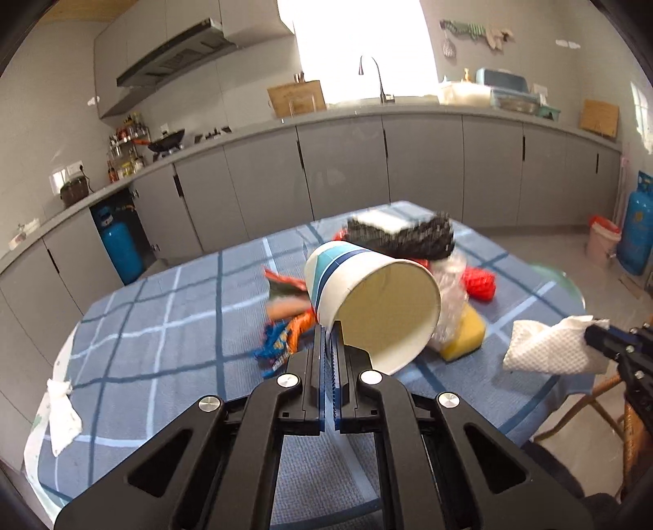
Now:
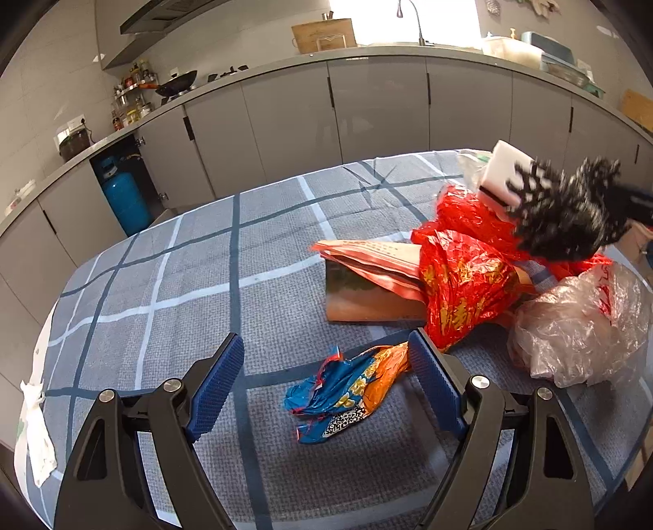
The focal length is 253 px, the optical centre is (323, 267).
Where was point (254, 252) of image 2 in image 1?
[231, 292]
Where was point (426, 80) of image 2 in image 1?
[383, 136]
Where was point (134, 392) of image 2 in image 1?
[153, 374]
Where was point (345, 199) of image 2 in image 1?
[292, 255]
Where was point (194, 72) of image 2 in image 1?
[182, 131]
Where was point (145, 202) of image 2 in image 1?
[139, 252]
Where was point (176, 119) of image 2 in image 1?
[167, 176]
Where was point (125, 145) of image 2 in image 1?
[121, 196]
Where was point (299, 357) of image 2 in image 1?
[253, 345]
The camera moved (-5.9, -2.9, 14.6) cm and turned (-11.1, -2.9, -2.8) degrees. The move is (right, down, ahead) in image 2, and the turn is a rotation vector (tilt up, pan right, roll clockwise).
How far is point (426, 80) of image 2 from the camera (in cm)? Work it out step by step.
Same point in image 1: (383, 136)
Lens distortion: too large to triangulate
Depth by eye ≈ 78.8 cm
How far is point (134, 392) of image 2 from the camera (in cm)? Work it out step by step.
Same point in image 1: (153, 374)
Lens distortion: too large to triangulate
Depth by eye ≈ 15.4 cm
